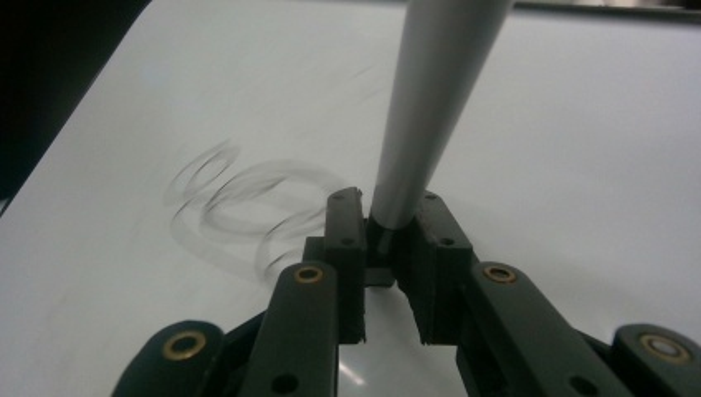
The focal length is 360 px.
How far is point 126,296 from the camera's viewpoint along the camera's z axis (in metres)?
0.168

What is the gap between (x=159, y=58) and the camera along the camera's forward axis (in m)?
0.234

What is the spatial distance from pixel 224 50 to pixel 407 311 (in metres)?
0.178

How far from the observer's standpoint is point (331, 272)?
0.072 m

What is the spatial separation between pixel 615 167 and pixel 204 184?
0.530 feet

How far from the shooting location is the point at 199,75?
207 mm

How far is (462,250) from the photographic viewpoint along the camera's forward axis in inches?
2.87

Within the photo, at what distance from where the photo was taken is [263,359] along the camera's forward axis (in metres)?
0.051

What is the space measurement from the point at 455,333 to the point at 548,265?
0.139ft

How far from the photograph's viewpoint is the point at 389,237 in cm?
9.1

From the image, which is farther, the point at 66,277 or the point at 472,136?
the point at 66,277

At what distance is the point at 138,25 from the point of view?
0.875 ft

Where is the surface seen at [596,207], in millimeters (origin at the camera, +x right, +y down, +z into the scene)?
(69, 3, 100)

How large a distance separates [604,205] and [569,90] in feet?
0.134

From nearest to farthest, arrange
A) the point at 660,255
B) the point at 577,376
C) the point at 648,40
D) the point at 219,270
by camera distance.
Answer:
the point at 577,376 → the point at 660,255 → the point at 648,40 → the point at 219,270

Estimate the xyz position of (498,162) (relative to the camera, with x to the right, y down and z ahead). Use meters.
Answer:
(0.048, -0.011, 0.117)

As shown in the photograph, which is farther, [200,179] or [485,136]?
[200,179]

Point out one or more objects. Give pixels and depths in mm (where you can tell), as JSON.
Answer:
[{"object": "scribble", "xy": [240, 205], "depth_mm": 156}, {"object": "marker", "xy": [430, 106]}]
